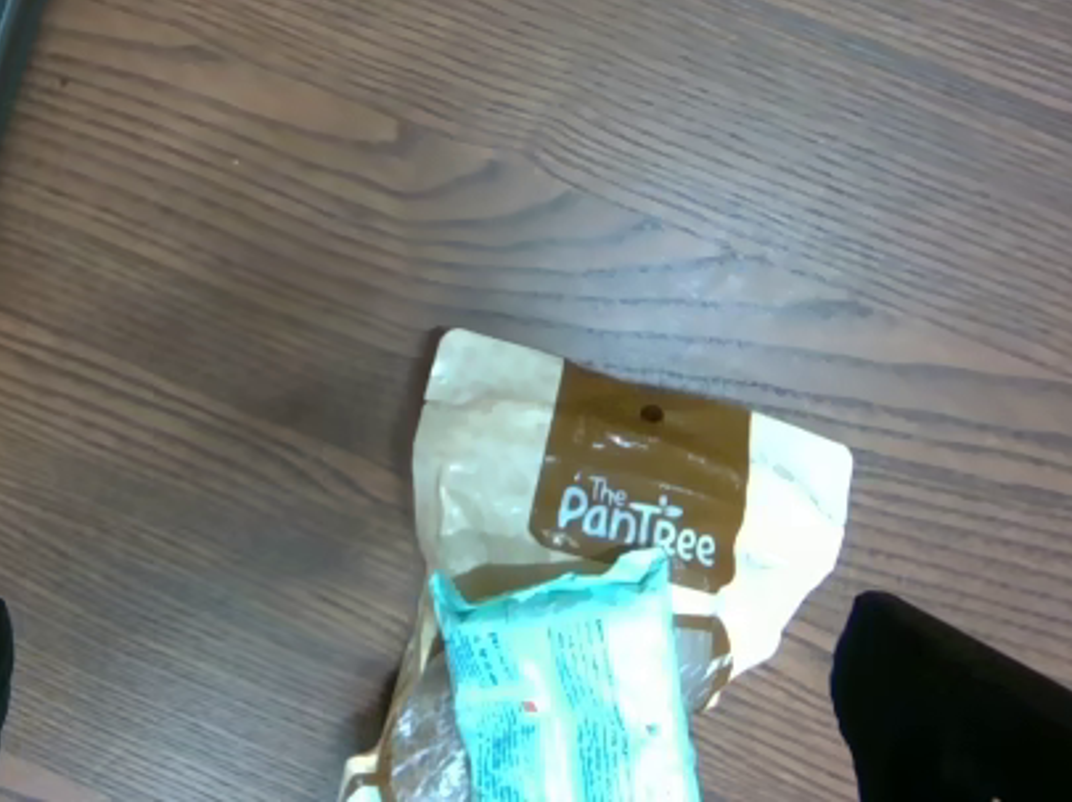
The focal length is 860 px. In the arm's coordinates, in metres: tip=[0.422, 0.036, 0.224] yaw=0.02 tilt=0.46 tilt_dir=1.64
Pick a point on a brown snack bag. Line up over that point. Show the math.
Brown snack bag: pixel (580, 467)
Spot straight below the gripper: (422, 425)
Offset right in the image ≈ 0.053 m
Offset up in the image ≈ -0.012 m
Image right, in the arm's axes = (cos(yaw), sin(yaw)) = (cos(0.02), sin(0.02)) = (1.000, 0.020)
Image up, in the arm's axes = (-sin(yaw), cos(yaw)) = (-0.020, 1.000)
Move = offset right · image right + offset up · image up = 0.053 · (1.000, 0.020) + (-0.012) · (-0.020, 1.000) = (0.053, -0.011) m
Goal = tip + move = (0.422, 0.036) + (0.053, -0.011) = (0.475, 0.025) m
Length of the move = √(0.053² + (-0.011)²) = 0.054 m
Lined up before the move (within 0.02 m)? 0.054 ≥ 0.02, so no
